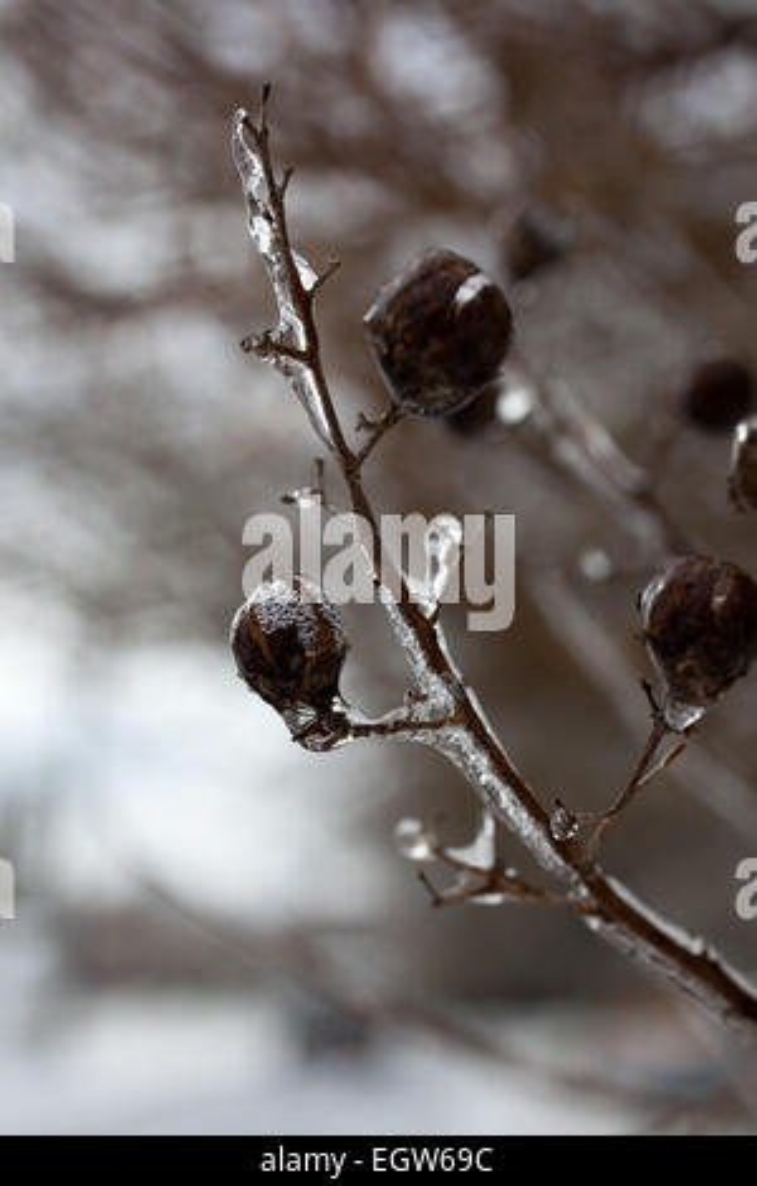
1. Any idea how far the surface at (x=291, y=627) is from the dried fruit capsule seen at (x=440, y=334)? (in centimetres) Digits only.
2.3
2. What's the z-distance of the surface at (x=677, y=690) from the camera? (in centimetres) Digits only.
12.8
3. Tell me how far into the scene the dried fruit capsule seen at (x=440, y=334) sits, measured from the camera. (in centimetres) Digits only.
12.5
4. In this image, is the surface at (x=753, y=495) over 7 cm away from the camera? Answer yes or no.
yes
